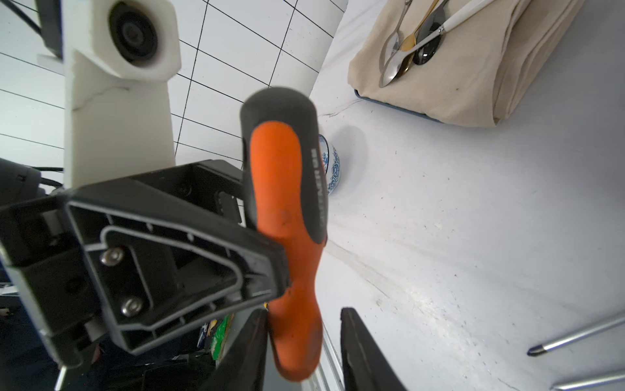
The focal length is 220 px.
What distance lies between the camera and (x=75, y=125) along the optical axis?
7.6cm

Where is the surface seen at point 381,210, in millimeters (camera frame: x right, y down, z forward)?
(107, 20, 306)

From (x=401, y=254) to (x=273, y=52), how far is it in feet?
1.692

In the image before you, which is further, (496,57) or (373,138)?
(373,138)

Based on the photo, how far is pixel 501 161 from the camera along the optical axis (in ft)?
0.660

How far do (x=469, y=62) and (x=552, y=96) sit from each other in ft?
0.239

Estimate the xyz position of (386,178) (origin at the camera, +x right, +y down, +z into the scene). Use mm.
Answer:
(116, -22, 311)

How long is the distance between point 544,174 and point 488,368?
154mm

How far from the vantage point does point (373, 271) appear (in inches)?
11.65

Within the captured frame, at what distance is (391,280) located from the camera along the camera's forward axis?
0.270m

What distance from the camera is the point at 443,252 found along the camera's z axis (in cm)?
22.7

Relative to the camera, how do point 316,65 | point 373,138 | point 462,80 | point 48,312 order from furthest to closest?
point 316,65 > point 373,138 > point 462,80 > point 48,312

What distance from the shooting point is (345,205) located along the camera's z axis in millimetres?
370

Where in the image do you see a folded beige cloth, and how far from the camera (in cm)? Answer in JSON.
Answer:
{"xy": [466, 67], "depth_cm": 21.9}

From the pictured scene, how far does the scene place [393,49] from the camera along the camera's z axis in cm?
32.9

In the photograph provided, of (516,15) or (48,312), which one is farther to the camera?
(516,15)

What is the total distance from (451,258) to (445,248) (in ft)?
0.035

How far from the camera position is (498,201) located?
0.197 meters
